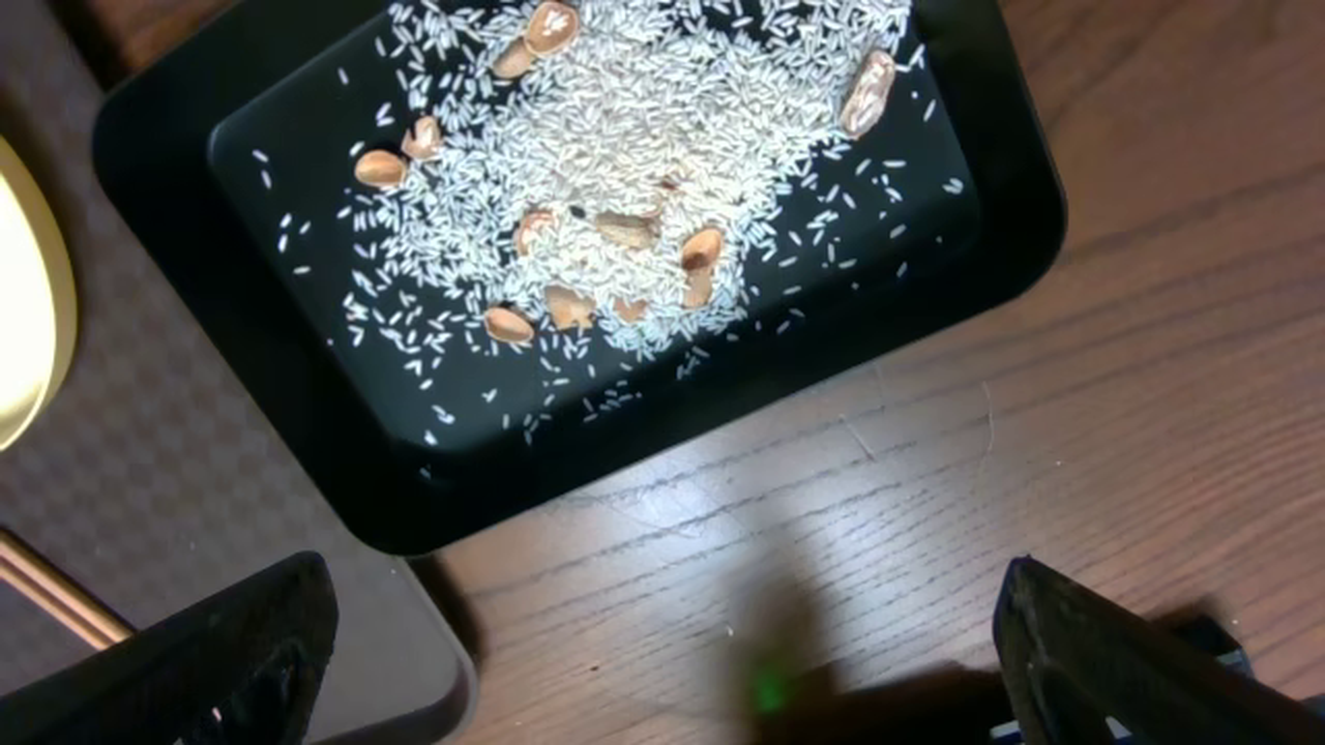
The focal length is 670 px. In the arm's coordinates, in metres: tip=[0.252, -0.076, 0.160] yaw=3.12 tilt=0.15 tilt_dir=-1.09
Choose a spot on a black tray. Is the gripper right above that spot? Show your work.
Black tray: at (228, 100)
Where the gripper would land: (691, 331)
Gap right in the image ≈ -0.167 m
Gap up in the image ≈ 0.083 m
Image right, in the arm's axes = (cos(yaw), sin(yaw)) = (cos(3.12), sin(3.12)) = (-1.000, 0.022)
Image up, in the arm's axes = (-sin(yaw), cos(yaw)) = (-0.022, -1.000)
Move = gap right × image right + gap up × image up = -0.167 × (-1.000, 0.022) + 0.083 × (-0.022, -1.000) = (0.165, -0.087) m
New position = tip + move = (0.252, -0.076) + (0.165, -0.087) = (0.417, -0.163) m
Length of the move = √(0.165² + (-0.087)²) = 0.187 m
Lined up (within 0.02 m)? 0.187 ≥ 0.02, so no
